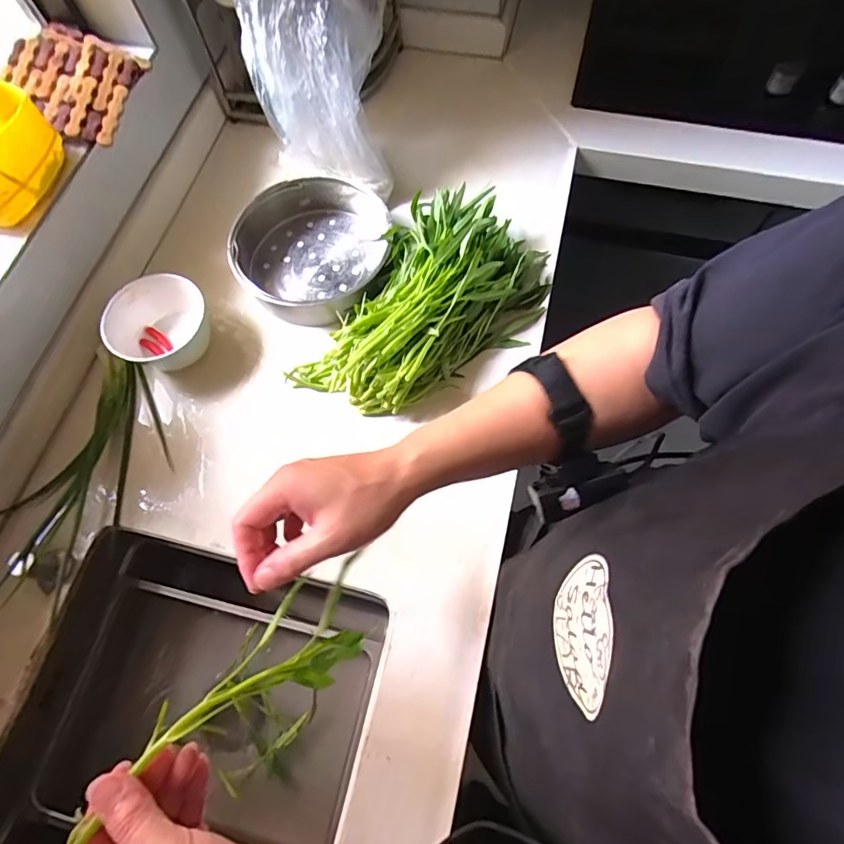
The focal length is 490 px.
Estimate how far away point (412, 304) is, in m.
0.56
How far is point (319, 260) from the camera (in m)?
0.64
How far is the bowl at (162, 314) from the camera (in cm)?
64.9
